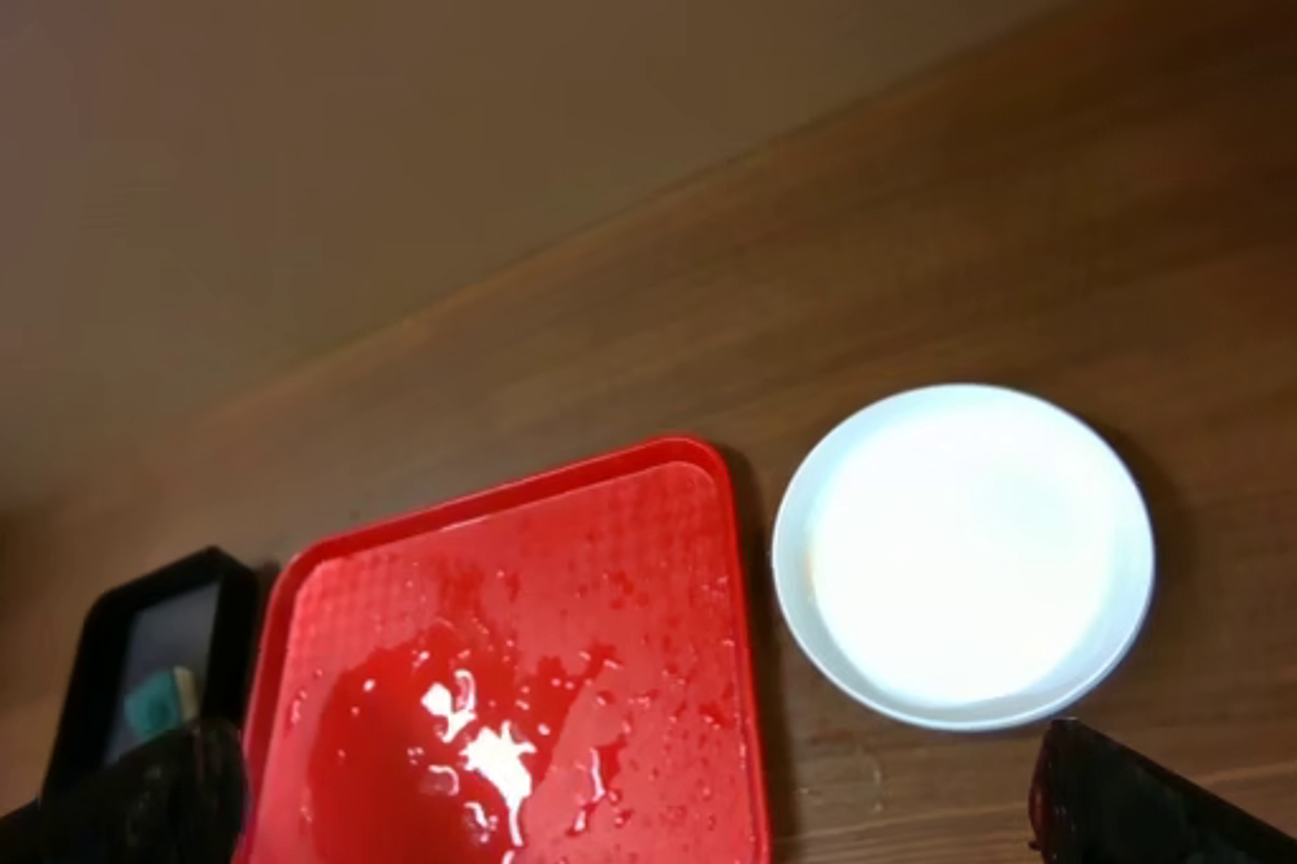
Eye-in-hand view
**Would a 0.1 m slot accommodate the plate at (963,533) widthwise? Write 1 for yes and 0 for no.**
0

**the depth at the wet tray? A rough figure will do.**
The depth is 0.53 m.

